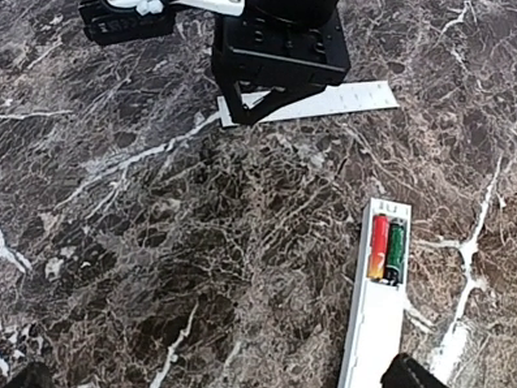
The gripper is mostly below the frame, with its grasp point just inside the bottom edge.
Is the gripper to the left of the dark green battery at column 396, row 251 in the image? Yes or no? Yes
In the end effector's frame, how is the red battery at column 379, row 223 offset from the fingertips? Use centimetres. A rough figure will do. It's 11 cm right, 7 cm down and 17 cm forward.
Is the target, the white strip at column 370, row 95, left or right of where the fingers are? I'm going with right.
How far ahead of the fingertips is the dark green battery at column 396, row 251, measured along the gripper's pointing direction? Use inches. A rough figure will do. Around 6 in to go.
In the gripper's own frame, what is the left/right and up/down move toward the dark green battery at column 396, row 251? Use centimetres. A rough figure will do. Go 11 cm right and 8 cm down.
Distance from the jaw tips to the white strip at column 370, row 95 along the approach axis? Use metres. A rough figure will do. About 0.28 m.
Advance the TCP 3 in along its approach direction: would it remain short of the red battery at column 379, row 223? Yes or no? Yes
